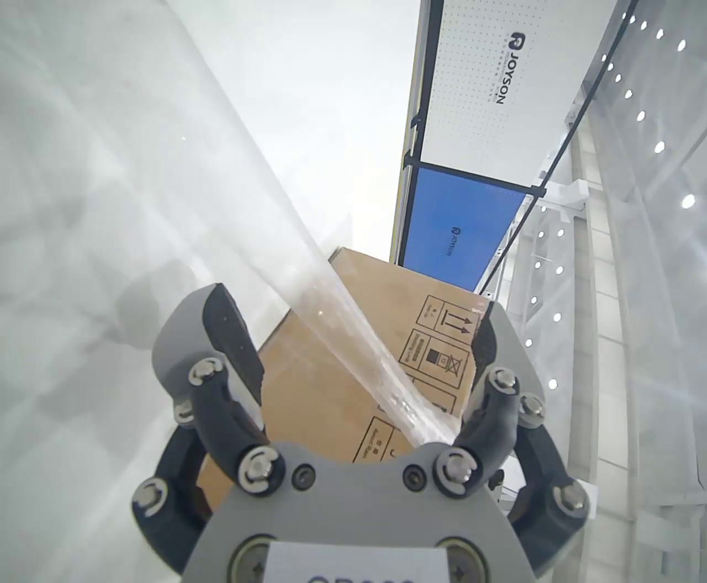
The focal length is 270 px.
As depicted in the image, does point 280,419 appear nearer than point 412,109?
Yes

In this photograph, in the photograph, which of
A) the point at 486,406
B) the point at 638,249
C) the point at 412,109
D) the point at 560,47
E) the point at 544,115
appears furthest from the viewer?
the point at 638,249

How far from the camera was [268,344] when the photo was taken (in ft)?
0.727

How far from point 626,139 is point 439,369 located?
781.6cm

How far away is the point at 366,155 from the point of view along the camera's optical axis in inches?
10.57

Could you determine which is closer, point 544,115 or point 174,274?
point 174,274

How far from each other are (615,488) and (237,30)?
577.4 cm

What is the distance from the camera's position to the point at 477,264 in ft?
9.748

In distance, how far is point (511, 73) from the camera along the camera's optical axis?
1.678 metres

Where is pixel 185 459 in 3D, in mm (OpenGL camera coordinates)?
(-49, -47, -71)

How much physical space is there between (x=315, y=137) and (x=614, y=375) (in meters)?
6.094

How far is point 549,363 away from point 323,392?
6.545m

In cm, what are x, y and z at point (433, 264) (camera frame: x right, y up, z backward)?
(92.0, 34.3, -323.9)

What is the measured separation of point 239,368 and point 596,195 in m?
7.439

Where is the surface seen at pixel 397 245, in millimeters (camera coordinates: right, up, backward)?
(463, 551, -3114)

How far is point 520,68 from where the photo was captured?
1633mm

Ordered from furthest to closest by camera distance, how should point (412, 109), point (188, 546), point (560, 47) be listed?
point (412, 109) → point (560, 47) → point (188, 546)

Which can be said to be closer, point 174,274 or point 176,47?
point 176,47

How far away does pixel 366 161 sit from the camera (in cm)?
27.4

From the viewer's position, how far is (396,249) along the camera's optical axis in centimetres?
312.3

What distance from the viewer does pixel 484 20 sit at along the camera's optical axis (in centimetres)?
152.7

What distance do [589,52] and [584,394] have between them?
17.079 ft

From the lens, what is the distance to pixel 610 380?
163.79 inches
